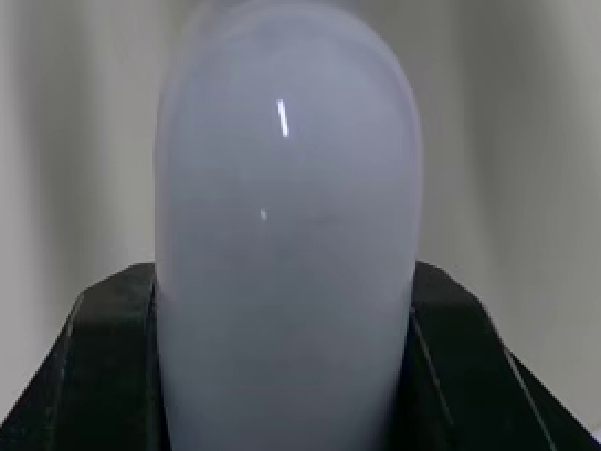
Q1. Camera-to-surface at (100, 133) range (cm)?
A1. 16.0 centimetres

Q2. Which would the camera see as farther away: the surface at (51, 36) or the surface at (301, 173)?
A2. the surface at (51, 36)

Q3. In the actual world, the surface at (129, 69) is how far from the surface at (51, 36) (cm)?
A3. 1.6 centimetres

Q4. Which sits in front relative to the camera, the surface at (129, 69) or the surface at (297, 326)?
A4. the surface at (297, 326)

